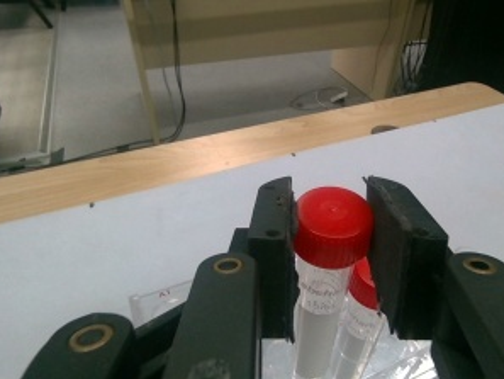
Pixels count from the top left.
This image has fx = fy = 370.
estimated width of the red cap located at (x=333, y=237):
19 mm
